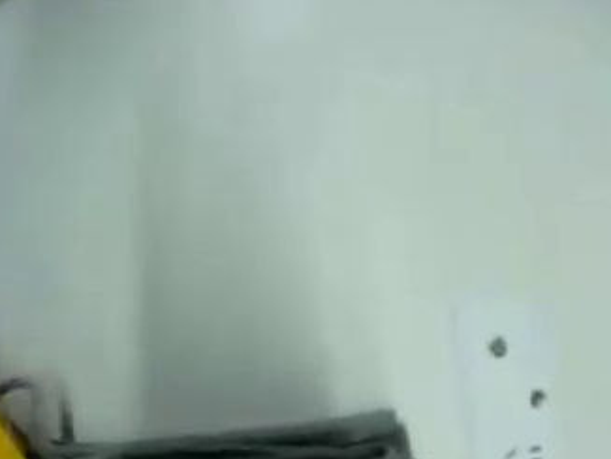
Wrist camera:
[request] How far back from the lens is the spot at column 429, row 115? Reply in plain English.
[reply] The spot at column 429, row 115 has a depth from the camera of 23.6 cm.
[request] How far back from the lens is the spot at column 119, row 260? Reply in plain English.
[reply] The spot at column 119, row 260 has a depth from the camera of 19.5 cm.
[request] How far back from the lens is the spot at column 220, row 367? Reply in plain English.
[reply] The spot at column 220, row 367 has a depth from the camera of 17.2 cm.
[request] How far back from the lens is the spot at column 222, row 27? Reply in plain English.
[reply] The spot at column 222, row 27 has a depth from the camera of 27.3 cm.
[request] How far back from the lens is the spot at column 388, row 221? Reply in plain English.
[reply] The spot at column 388, row 221 has a depth from the camera of 20.4 cm.
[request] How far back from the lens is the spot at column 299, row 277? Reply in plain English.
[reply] The spot at column 299, row 277 has a depth from the camera of 19.0 cm.
